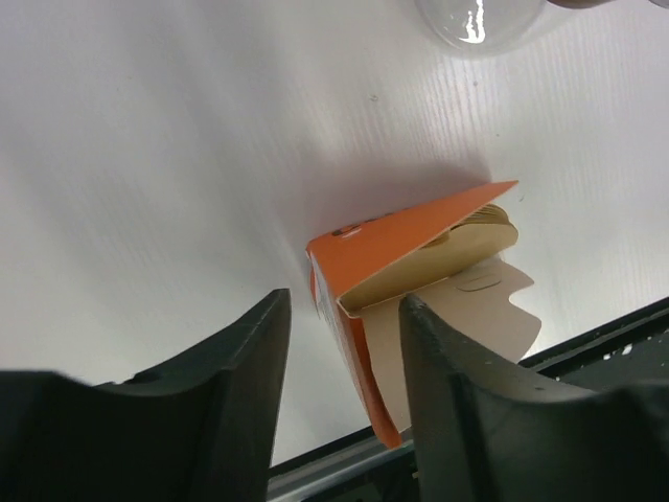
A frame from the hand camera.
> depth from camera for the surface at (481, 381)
2.8 inches
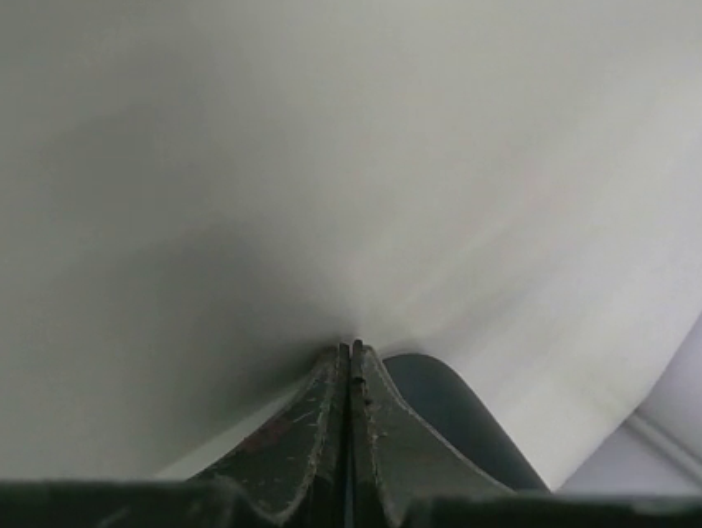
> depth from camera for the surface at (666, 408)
28.7 inches
